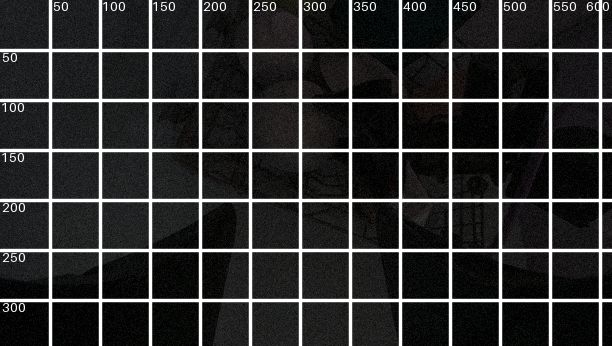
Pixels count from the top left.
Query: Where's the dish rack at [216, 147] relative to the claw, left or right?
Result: Left
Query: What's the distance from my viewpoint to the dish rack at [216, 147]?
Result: 36.8 cm
